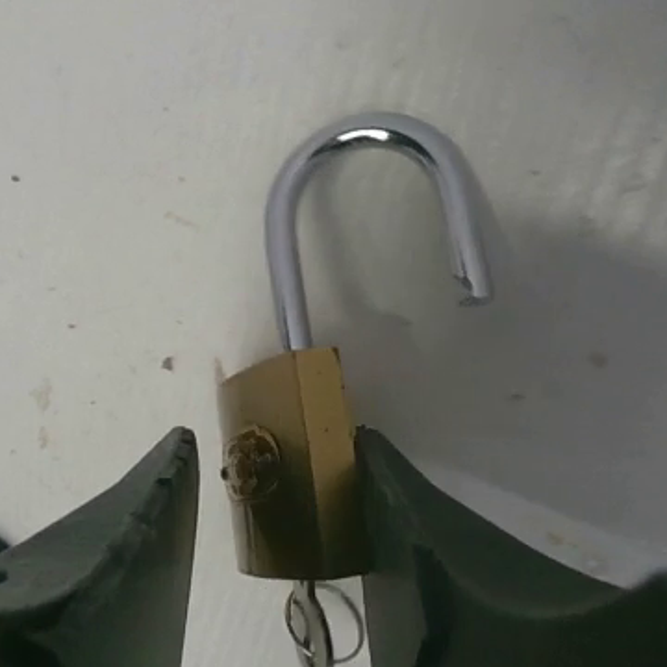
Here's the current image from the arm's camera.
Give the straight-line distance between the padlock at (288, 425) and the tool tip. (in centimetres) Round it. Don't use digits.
two centimetres
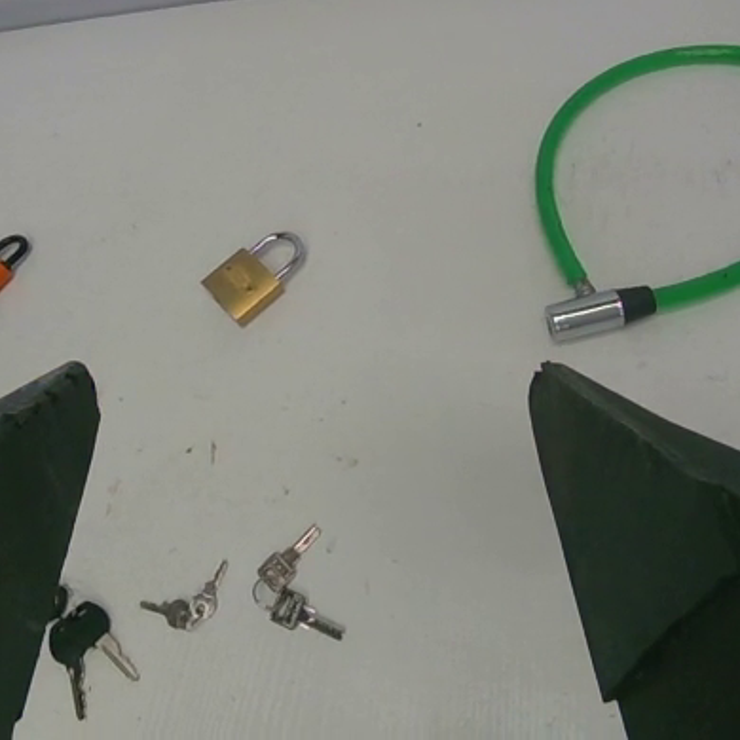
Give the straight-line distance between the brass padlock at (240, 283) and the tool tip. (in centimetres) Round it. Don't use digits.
thirty-six centimetres
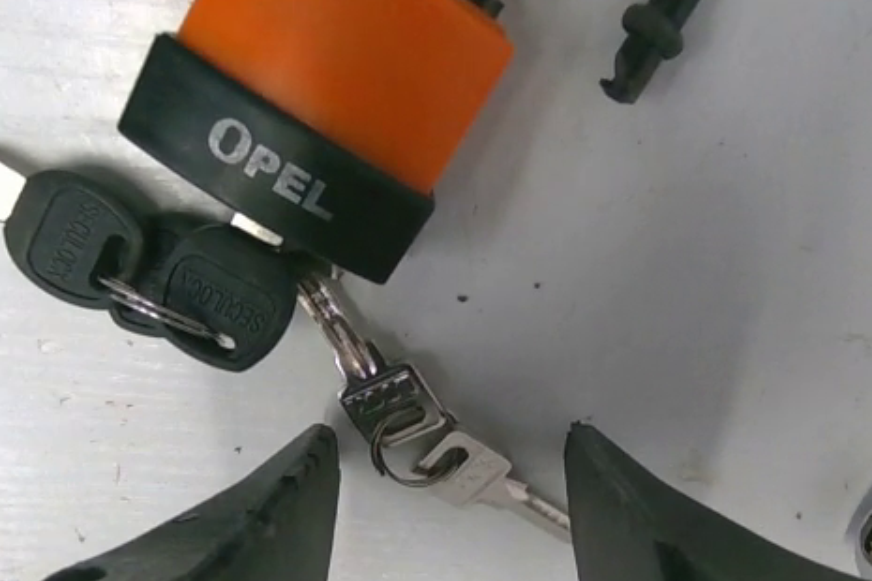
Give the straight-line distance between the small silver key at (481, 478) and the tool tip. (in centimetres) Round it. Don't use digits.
one centimetre
